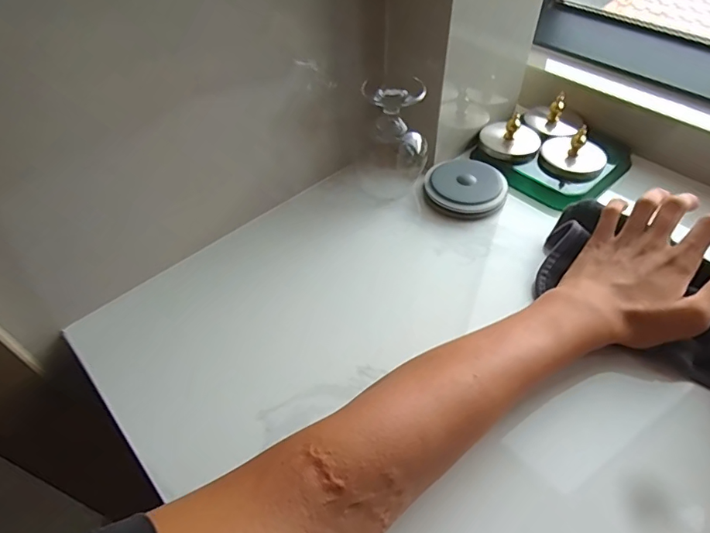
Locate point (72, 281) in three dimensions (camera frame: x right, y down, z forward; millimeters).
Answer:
(-253, 13, 407)

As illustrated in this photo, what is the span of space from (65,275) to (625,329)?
18.34 inches

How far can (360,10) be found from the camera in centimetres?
43.2

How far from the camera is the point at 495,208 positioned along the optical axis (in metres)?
0.478

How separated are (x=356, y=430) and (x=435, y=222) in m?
0.283

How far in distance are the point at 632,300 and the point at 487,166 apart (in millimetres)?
217

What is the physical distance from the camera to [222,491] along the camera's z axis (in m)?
0.234

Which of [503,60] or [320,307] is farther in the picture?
[503,60]

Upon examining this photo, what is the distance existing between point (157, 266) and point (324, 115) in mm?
231

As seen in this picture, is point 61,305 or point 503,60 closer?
point 61,305

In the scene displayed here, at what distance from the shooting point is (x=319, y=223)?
495 millimetres

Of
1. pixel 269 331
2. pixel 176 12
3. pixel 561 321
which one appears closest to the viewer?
pixel 561 321

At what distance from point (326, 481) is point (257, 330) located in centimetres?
26.2

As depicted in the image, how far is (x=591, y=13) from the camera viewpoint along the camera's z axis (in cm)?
61.5

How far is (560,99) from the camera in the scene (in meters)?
0.533

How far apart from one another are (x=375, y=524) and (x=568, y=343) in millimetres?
181

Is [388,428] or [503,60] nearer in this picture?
[388,428]

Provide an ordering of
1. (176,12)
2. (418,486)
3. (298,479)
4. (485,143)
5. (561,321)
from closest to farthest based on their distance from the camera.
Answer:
(298,479) → (418,486) → (561,321) → (176,12) → (485,143)

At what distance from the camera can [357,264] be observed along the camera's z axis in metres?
0.478

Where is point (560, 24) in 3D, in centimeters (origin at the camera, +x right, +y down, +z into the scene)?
(28.5, -33.6, 63.1)

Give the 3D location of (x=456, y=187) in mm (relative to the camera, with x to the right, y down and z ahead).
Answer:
(109, -84, 489)

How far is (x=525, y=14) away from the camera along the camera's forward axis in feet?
1.635

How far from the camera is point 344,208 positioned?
1.636 feet
